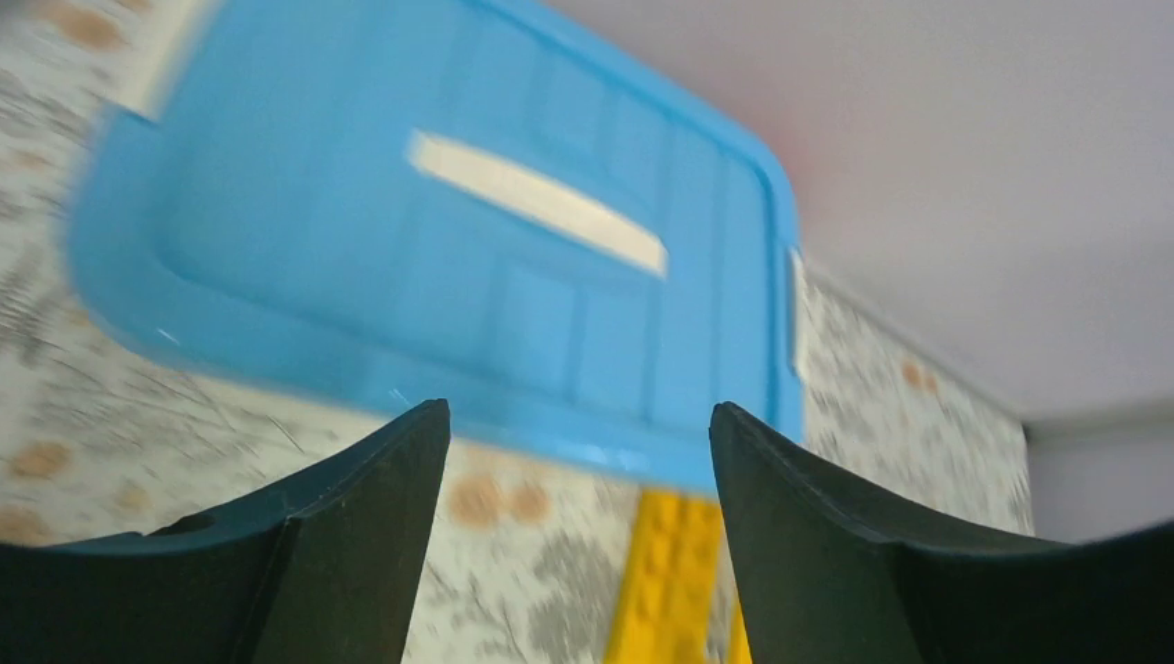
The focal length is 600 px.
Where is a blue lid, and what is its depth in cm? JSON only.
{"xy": [308, 259], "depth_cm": 21.4}
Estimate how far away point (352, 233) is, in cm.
22.7
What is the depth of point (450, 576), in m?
0.385
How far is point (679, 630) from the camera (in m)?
0.440
